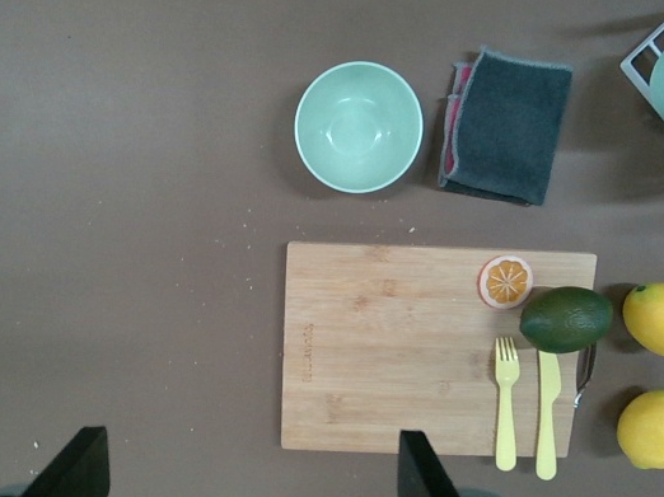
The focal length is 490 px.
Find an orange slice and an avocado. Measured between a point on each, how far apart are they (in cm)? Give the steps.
Orange slice: at (506, 276), depth ≈ 51.6 cm
Avocado: at (562, 318), depth ≈ 46.9 cm
Difference in the image plane ≈ 5.2 cm
Depth difference = 51.6 - 46.9 = 4.7 cm
Total distance = √(difference in the image plane² + depth difference²) = √(5.2² + 4.7²) = 7.0 cm
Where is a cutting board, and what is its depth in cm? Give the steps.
Pixel: (391, 329)
Edges: (434, 448), (441, 248)
Size in the image = √((441 - 434)² + (448 - 248)²) = 200 px
Actual size ≈ 22.9 cm
Depth = focal length × actual size / size in the image = 490 × 22.9 / 200 = 56.1 cm
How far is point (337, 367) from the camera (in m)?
0.544
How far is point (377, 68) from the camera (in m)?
0.452
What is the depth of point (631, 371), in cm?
55.1
